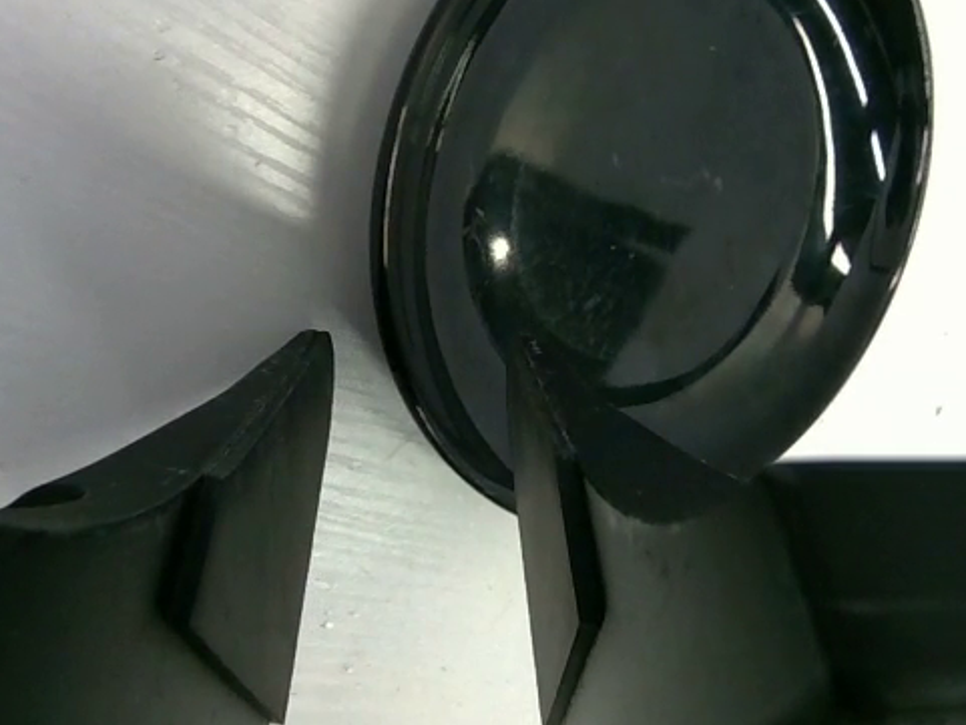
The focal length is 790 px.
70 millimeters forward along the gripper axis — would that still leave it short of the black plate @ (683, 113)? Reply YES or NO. NO
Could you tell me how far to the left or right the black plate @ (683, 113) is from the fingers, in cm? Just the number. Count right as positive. 5.8
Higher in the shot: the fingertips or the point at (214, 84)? the point at (214, 84)
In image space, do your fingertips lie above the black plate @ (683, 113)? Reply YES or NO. NO
